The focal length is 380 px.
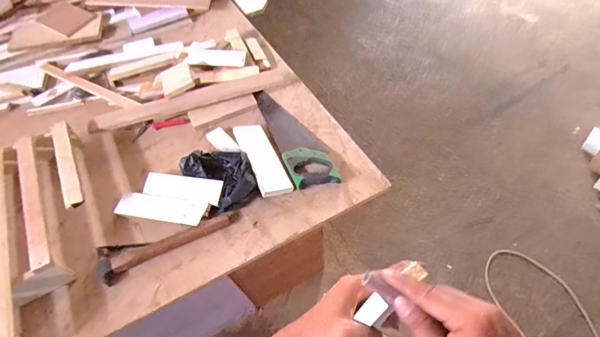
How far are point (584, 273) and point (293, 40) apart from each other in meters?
1.827

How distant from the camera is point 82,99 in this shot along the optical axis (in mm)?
1169

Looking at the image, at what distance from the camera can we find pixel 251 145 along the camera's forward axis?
0.998 meters

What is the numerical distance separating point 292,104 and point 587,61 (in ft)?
5.902

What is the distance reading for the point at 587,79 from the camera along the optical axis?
189.3 centimetres

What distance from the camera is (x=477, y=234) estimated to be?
1574mm

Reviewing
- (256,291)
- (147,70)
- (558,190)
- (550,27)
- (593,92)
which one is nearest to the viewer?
(147,70)

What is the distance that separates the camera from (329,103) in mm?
2039

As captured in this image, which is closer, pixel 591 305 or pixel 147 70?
pixel 147 70

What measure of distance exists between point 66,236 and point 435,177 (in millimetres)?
1498

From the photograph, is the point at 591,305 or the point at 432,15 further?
the point at 432,15

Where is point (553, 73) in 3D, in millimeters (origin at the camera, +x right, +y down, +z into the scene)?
(1322, -496, 1961)

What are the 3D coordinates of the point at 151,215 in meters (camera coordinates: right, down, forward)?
(-0.354, 0.113, 0.901)

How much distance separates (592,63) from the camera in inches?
76.82

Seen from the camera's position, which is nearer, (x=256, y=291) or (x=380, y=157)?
(x=256, y=291)

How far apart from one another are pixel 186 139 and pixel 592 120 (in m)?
1.822

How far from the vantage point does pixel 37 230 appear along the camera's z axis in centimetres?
81.6

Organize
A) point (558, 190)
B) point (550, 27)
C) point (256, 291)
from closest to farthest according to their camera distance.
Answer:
point (256, 291)
point (558, 190)
point (550, 27)

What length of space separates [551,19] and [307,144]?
6.548 ft

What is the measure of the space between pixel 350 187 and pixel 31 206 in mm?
740

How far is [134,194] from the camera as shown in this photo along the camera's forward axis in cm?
93.9

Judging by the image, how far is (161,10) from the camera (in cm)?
141.7

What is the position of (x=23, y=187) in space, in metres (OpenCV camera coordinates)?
(-0.651, 0.044, 0.886)
